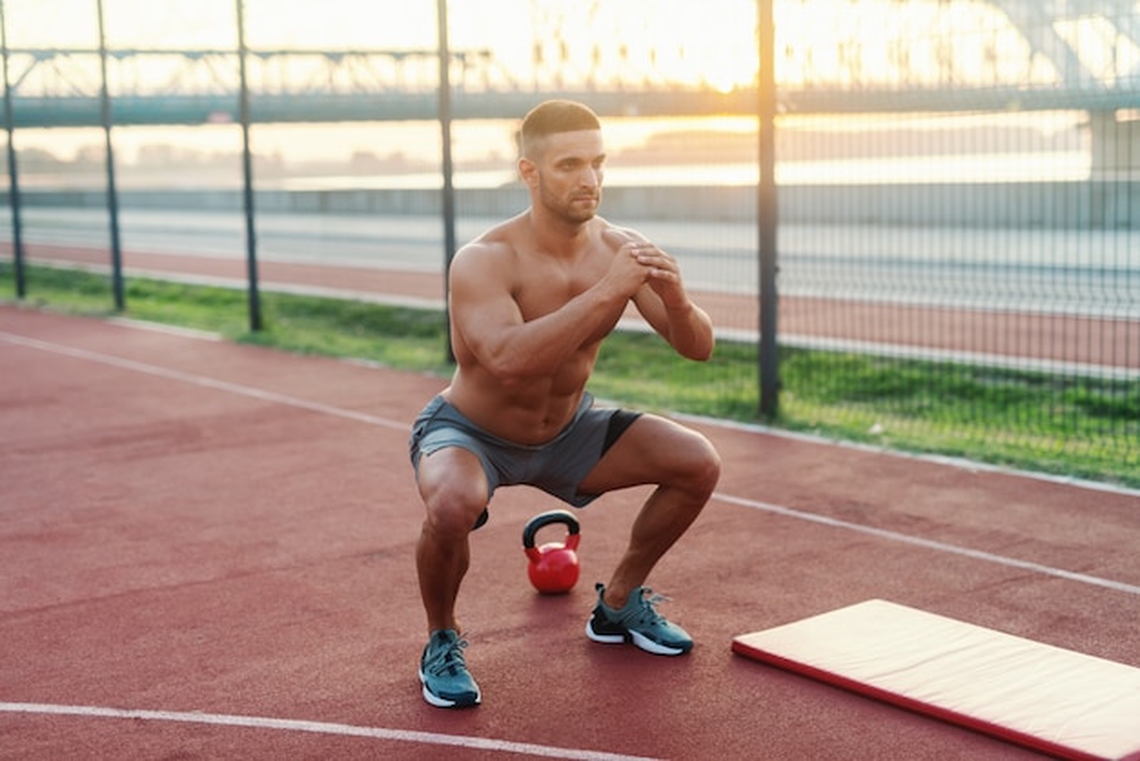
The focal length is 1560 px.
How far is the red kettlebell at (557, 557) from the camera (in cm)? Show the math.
Endpoints: (551, 510), (551, 594)
Physical size ≈ 34.3 cm
Size in pixels = 594 - 510 = 84 px
Depth = focal length * physical size / size in pixels = 1560 * 34.3 / 84 = 637.0 cm
